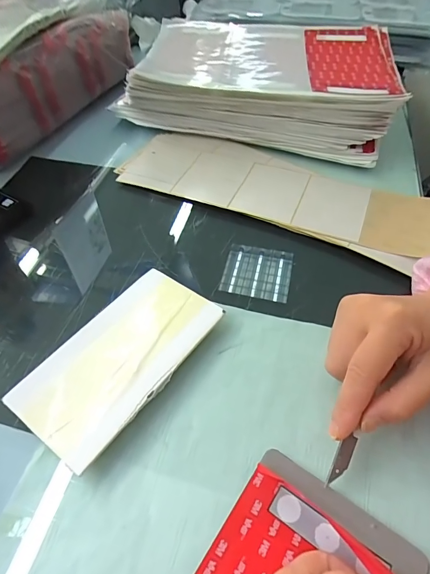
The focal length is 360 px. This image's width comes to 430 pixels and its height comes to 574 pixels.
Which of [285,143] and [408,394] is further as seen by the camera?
[285,143]

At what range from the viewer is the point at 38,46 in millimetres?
433

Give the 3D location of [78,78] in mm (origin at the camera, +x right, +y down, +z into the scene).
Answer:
(-189, -288, 501)

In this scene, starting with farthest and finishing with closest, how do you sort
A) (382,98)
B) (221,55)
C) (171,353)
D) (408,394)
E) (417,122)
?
(417,122)
(221,55)
(382,98)
(171,353)
(408,394)

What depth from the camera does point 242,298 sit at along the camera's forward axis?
0.313 meters

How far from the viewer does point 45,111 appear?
46.5cm

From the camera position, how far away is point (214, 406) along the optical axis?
258 millimetres

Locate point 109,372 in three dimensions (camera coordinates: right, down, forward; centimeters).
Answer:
(-7.5, 6.1, 26.0)

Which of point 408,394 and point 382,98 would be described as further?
point 382,98

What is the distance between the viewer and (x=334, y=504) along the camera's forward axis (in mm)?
212

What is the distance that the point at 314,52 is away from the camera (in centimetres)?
47.5

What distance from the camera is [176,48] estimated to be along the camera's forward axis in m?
0.485

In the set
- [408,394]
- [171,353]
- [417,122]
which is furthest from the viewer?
[417,122]

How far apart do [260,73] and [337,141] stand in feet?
0.407

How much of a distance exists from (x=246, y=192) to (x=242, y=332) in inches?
6.85

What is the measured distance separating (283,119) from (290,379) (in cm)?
30.6

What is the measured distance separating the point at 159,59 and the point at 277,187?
234mm

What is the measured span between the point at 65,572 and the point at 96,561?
0.017 metres

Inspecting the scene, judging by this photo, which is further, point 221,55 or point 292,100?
point 221,55

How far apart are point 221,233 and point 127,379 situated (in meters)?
0.175

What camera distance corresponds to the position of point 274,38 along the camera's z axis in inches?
20.12

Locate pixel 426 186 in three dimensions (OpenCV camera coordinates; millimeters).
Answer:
(426, -203, 733)

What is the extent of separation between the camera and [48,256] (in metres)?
1.448
